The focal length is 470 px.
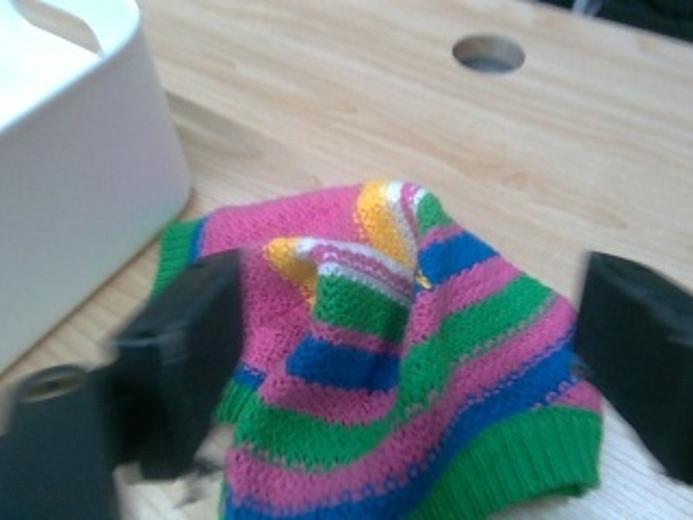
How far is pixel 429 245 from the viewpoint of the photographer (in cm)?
16.2

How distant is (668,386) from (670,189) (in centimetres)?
22.2

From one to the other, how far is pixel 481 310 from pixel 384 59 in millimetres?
218

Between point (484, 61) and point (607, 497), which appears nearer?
point (607, 497)

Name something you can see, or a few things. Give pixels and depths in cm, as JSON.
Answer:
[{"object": "crumpled rainbow-striped knitted cloth", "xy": [403, 367], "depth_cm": 13.9}]

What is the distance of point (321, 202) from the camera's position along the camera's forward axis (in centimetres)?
19.2

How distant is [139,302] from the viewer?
0.698 ft

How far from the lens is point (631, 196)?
240 millimetres

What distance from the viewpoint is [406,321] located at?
0.159m

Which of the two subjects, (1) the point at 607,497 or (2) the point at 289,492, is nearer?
(2) the point at 289,492

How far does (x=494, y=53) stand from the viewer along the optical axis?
0.320 metres

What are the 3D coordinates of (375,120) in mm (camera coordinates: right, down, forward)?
(18, -84, 282)

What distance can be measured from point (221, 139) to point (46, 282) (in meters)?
0.128

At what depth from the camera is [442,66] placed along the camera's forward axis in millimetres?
312

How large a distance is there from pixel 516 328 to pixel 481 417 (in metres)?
0.037

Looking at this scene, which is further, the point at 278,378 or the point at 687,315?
the point at 278,378

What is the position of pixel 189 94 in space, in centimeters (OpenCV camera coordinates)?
(-10.0, -10.6, 30.5)

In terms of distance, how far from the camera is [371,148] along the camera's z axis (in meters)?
0.268
